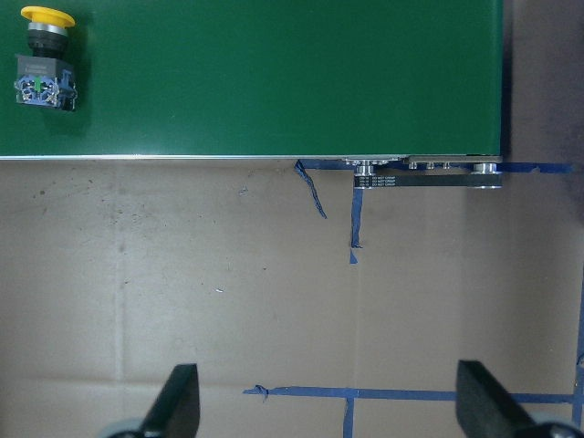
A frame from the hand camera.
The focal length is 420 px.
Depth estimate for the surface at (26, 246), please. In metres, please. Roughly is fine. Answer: 0.45
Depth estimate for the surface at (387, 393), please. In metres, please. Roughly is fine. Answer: 0.45
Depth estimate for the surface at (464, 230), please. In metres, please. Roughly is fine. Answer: 0.43
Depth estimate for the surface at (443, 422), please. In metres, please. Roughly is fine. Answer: 0.45
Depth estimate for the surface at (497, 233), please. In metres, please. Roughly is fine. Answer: 0.43
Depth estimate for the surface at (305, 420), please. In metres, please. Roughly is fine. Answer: 0.45
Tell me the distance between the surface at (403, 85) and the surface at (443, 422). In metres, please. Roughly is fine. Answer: 0.34
